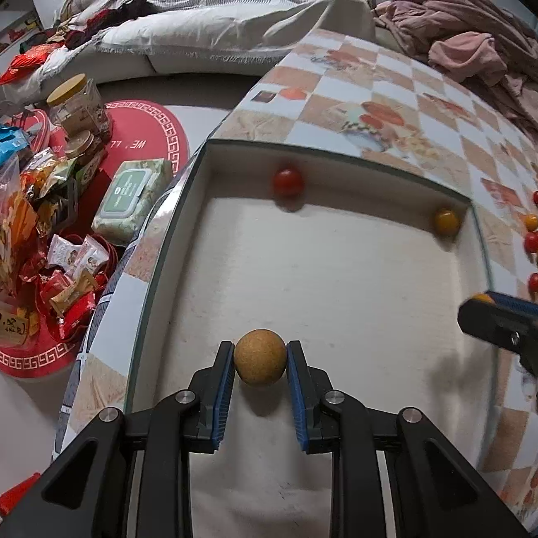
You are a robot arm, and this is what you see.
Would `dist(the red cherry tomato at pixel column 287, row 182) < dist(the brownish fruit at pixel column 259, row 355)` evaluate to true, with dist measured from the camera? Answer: no
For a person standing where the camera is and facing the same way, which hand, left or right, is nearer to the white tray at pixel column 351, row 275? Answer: right
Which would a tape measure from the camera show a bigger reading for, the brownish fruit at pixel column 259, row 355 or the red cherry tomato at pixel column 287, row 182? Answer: the red cherry tomato
